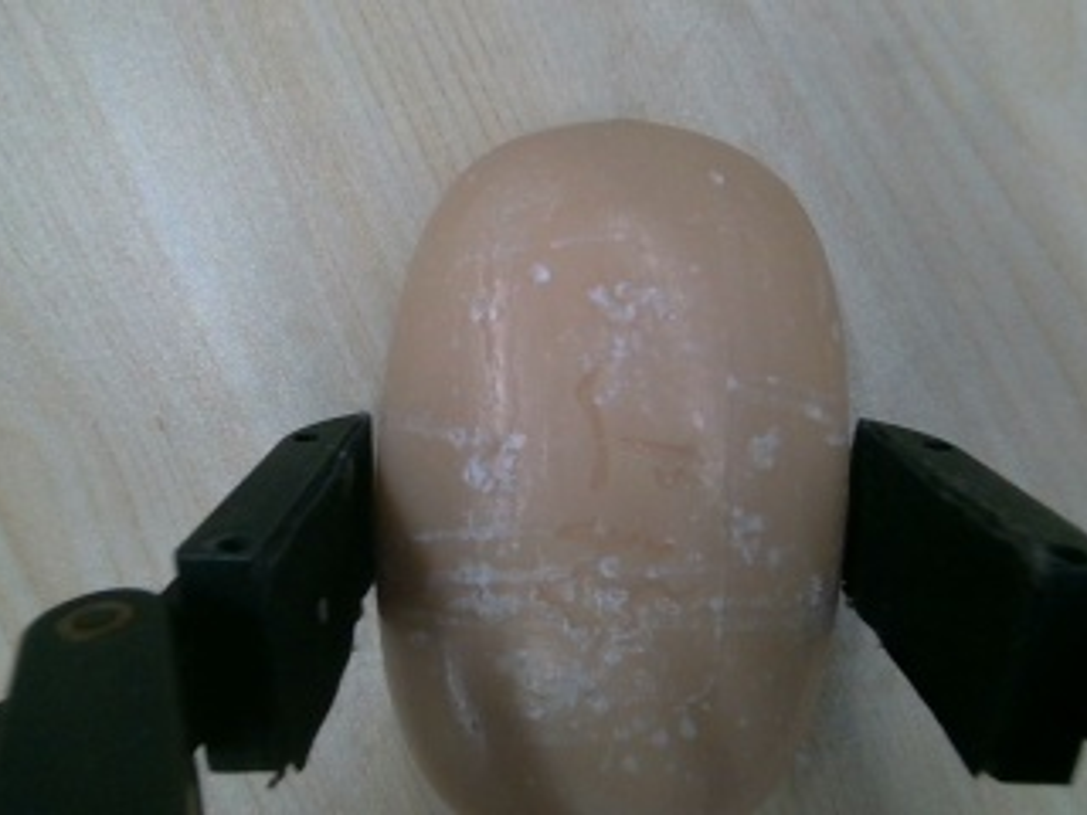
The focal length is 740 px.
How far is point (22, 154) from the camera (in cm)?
10.7
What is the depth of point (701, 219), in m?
0.076
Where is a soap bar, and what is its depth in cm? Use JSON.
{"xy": [613, 439], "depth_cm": 7.2}
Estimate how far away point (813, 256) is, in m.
0.081
